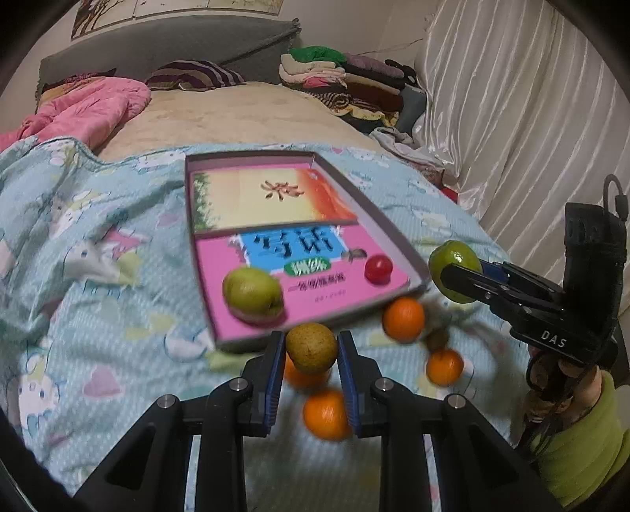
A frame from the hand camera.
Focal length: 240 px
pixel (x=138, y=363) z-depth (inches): 4.8
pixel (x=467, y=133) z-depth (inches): 46.5
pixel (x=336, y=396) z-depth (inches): 5.9
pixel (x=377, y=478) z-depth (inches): 4.9
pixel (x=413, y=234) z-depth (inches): 12.8
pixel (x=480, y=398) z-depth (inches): 7.3
